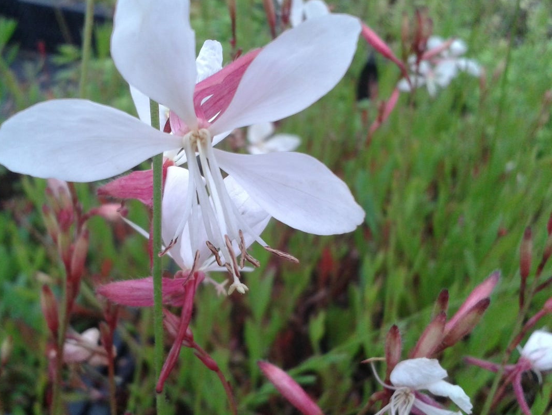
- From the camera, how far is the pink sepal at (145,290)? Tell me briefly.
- About 72 millimetres from the camera.
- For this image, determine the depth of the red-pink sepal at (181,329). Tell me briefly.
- The red-pink sepal at (181,329) sits about 64 millimetres away.
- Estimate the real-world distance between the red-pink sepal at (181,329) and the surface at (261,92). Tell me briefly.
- It's about 22 millimetres.
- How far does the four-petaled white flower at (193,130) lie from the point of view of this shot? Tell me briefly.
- Roughly 70 millimetres from the viewpoint.
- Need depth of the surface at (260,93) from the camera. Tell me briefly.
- I'd estimate 66 millimetres.
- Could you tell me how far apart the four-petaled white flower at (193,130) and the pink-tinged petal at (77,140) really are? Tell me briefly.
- Somewhere around 11 millimetres.
